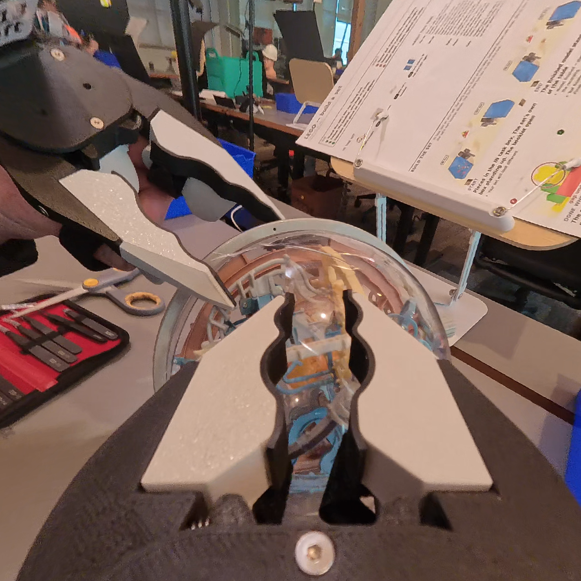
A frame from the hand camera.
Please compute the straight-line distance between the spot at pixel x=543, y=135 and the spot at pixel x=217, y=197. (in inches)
Around 14.1 inches, point to point.

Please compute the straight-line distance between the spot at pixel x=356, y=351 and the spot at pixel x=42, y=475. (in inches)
Around 12.1 inches, point to point.

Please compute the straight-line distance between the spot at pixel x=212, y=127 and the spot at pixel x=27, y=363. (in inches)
Around 122.5 inches, point to point.

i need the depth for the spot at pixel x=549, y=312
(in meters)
The spot at pixel x=549, y=312 sits about 1.801 meters away.

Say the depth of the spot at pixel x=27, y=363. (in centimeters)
36.3 centimeters.

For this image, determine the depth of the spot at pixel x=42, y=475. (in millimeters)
About 271 millimeters.

